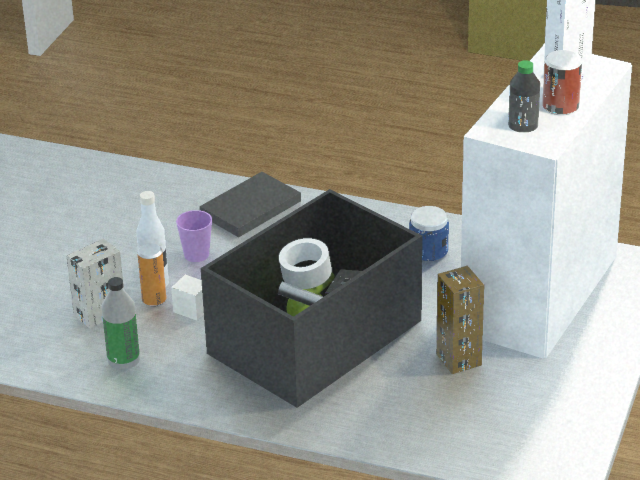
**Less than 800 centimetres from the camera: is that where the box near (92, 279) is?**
yes

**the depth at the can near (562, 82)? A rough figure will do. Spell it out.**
three hundred seventy-four centimetres

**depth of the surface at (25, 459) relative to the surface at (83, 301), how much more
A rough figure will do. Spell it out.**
one hundred ten centimetres

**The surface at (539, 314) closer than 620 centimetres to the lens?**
yes

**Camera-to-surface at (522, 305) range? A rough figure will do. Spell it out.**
three hundred eighty-nine centimetres

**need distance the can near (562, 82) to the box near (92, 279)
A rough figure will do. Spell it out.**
one hundred six centimetres

